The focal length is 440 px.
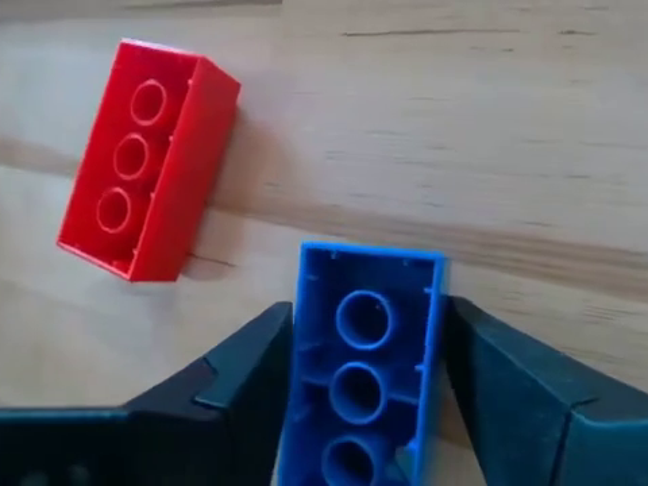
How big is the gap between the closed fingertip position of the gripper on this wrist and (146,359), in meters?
0.061

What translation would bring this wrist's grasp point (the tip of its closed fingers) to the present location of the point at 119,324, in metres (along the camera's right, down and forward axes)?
(-0.068, 0.003, 0.009)

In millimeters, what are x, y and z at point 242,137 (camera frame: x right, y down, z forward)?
(-20, -26, 109)

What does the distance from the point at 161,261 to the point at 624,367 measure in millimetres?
104

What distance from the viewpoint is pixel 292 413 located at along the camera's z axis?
86 mm

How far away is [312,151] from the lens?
103 millimetres

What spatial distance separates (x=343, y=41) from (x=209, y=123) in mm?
38

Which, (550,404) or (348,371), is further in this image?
(348,371)

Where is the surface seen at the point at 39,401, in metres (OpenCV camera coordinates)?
(-0.082, 0.046, 0.126)

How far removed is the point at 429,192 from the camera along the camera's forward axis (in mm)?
94

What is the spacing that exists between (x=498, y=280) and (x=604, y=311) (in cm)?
2.0

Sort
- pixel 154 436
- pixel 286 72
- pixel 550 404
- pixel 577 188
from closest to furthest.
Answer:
pixel 154 436 < pixel 550 404 < pixel 577 188 < pixel 286 72

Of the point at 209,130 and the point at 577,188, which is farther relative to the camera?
the point at 209,130

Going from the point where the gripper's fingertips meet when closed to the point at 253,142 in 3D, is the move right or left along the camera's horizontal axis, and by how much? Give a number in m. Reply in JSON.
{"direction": "left", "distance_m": 0.030}

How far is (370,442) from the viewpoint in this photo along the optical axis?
8.2 cm

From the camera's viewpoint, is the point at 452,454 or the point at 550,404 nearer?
the point at 550,404

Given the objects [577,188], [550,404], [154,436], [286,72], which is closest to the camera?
[154,436]

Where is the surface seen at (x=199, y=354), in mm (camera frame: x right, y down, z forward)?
(-31, 28, 110)

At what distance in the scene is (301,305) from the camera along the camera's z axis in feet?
0.286

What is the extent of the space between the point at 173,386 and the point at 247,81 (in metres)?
0.075

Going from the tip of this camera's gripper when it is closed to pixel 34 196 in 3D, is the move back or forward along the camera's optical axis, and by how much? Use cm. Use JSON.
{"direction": "forward", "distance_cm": 2.1}

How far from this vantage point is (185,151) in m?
0.108

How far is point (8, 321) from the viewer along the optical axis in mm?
131

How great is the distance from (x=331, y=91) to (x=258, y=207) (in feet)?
0.106

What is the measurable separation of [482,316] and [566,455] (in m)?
0.033

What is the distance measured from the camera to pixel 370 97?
0.324ft

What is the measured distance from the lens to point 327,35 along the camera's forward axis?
102 mm
